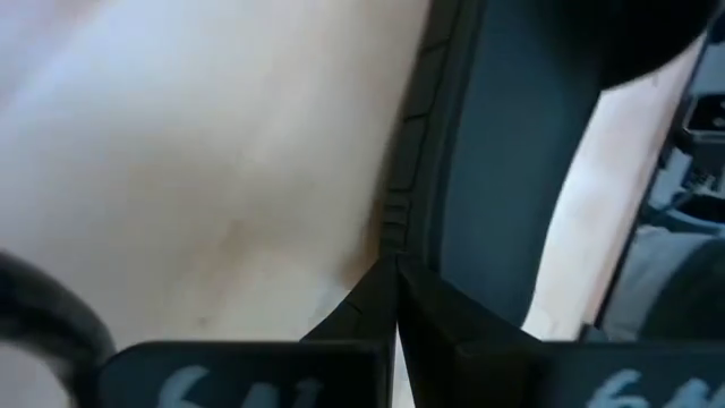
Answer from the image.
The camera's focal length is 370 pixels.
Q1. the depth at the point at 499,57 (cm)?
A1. 14.5

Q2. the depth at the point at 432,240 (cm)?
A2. 11.9

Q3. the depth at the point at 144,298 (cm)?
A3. 9.6

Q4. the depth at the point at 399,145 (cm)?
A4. 13.1

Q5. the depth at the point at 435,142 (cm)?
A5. 12.0

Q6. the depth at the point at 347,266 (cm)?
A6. 13.5

